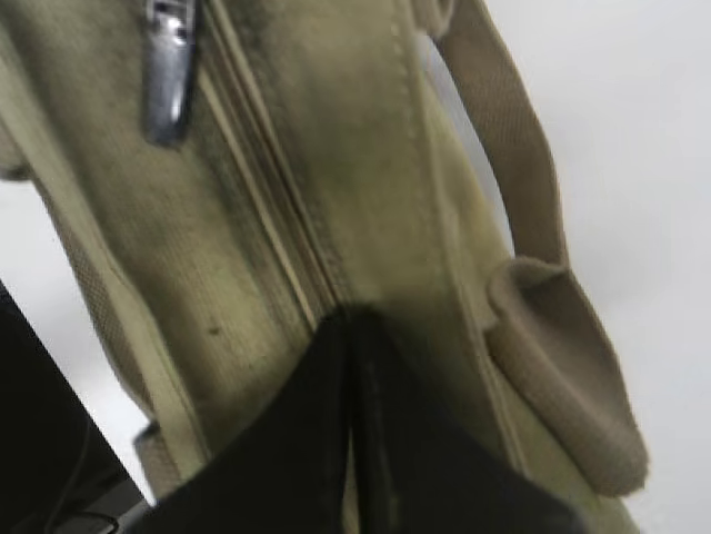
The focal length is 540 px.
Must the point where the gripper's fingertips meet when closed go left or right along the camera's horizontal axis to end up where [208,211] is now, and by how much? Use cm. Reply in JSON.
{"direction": "left", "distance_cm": 3.0}

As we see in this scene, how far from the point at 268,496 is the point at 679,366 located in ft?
1.01

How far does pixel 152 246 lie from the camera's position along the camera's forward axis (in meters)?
0.12

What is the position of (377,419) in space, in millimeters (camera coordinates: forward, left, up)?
(79, -3, -25)

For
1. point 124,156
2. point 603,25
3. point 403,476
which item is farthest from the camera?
point 603,25

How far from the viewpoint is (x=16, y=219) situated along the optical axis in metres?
0.30

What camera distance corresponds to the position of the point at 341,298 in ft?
0.39

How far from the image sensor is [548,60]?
29.4 cm

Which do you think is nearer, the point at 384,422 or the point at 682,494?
the point at 384,422

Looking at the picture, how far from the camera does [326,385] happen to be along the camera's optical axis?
0.09 meters

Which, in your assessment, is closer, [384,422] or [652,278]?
[384,422]

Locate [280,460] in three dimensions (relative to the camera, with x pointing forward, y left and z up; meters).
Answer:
(0.069, 0.010, -0.027)

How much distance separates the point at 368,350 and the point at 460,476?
3.7cm

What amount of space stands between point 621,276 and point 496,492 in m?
0.27

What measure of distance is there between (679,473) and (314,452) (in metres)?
0.31

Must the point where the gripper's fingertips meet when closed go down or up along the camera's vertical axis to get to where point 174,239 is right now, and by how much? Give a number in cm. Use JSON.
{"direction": "up", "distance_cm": 2.7}

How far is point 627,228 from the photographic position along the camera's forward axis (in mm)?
300

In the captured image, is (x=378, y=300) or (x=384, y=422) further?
(x=378, y=300)

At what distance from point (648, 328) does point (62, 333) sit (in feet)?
1.05

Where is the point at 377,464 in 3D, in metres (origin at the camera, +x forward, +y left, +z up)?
(0.069, -0.002, -0.027)

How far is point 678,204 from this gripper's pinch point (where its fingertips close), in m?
0.26

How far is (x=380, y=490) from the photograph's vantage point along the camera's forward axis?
64 millimetres

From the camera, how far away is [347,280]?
0.12 meters

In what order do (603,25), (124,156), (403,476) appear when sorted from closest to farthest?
(403,476) < (124,156) < (603,25)

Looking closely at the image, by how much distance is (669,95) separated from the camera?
298 mm

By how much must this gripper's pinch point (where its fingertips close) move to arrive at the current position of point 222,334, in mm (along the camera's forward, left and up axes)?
(0, 29, 6)

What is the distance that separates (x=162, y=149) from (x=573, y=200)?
0.802ft
